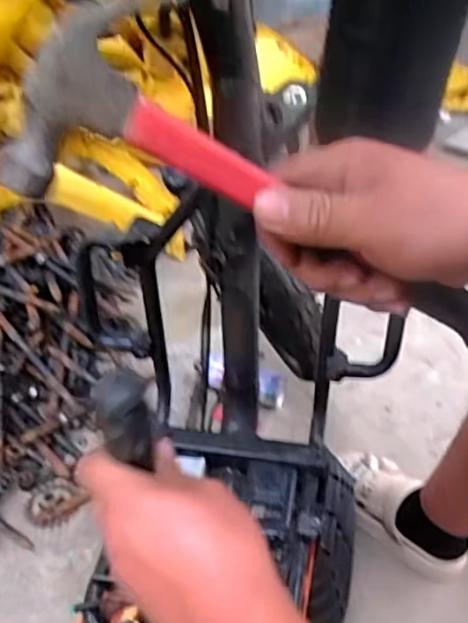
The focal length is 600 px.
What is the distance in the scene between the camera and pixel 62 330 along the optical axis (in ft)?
3.840

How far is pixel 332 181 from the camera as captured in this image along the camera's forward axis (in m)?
0.292

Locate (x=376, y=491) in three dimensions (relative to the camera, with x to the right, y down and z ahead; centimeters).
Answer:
(22.5, 28.8, 88.8)

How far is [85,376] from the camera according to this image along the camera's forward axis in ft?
3.602

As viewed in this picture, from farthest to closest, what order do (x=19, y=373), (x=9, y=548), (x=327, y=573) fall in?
(x=19, y=373) > (x=9, y=548) > (x=327, y=573)

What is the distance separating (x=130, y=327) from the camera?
132.3 centimetres

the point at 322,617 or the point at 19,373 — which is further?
the point at 19,373

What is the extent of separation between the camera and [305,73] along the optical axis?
2.214 metres

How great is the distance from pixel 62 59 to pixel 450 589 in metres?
0.874

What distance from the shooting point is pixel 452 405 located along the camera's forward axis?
111.7cm

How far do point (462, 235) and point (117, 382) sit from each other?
18.6 cm

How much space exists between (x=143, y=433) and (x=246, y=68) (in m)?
0.313

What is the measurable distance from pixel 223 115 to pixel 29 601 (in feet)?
2.311

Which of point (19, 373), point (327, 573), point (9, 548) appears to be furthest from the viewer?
point (19, 373)

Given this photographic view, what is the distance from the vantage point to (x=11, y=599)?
2.705 ft

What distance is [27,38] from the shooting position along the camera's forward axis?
6.696 feet

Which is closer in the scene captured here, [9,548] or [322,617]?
[322,617]

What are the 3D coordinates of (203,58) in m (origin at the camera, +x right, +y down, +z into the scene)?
(-0.019, -0.180, 0.472)

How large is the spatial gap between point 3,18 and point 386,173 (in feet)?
6.569

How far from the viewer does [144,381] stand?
3.511 feet

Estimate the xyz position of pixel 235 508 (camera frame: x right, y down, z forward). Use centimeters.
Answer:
(0.2, 10.8, 31.0)
